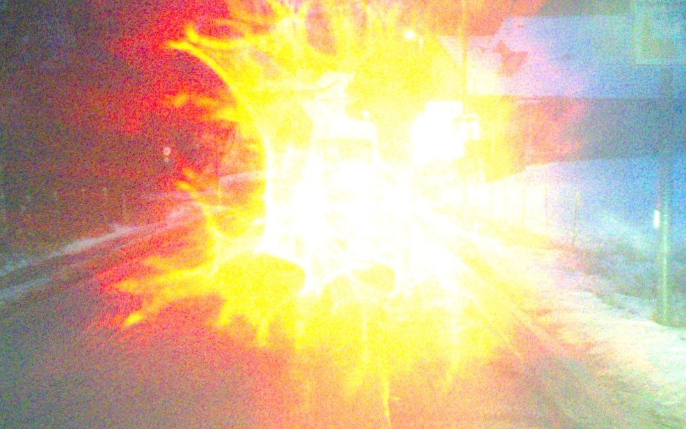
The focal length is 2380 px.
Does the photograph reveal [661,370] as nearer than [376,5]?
Yes

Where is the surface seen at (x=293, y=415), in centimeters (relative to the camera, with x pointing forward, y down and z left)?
(1401, 117, 29)

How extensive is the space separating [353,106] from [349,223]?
38799 millimetres

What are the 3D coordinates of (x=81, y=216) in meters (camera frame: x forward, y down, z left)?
(57.22, 0.04, 6.25)

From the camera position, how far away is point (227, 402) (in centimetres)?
1475

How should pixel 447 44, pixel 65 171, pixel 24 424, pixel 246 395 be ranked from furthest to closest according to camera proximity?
pixel 447 44, pixel 65 171, pixel 246 395, pixel 24 424

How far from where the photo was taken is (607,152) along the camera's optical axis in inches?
2833

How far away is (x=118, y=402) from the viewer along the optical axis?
50.8 feet

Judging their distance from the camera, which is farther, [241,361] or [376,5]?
[376,5]

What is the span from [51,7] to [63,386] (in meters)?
30.6

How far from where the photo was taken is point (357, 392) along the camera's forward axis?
15.4m

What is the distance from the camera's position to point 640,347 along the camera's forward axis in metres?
18.0

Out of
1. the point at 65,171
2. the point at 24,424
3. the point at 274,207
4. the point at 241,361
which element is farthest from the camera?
the point at 65,171

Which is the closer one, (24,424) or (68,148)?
(24,424)

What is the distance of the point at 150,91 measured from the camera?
7253 cm

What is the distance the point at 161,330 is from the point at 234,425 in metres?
7.49

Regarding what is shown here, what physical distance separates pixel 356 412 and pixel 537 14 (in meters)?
58.4

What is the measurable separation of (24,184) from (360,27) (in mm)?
27413

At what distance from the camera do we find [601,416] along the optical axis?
1433 centimetres

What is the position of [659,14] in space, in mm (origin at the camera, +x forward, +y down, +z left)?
(20570, -1712, -2741)

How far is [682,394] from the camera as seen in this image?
1495 centimetres

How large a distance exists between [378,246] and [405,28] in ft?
128

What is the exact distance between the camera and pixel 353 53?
7225 cm
